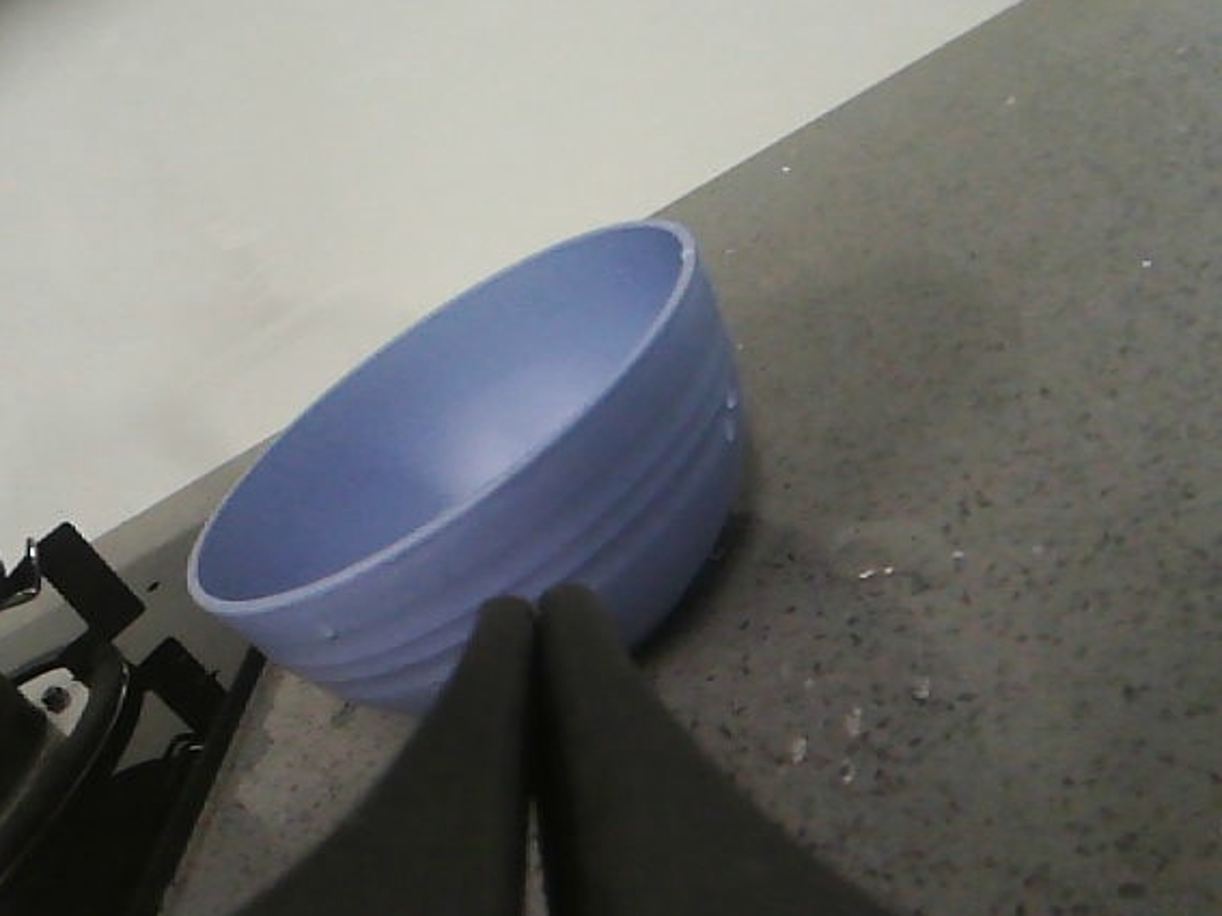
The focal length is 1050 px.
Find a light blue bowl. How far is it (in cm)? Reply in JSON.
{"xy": [492, 438], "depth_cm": 33.1}
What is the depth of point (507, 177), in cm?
55.7
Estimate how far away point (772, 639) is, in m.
0.23
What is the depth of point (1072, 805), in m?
0.16
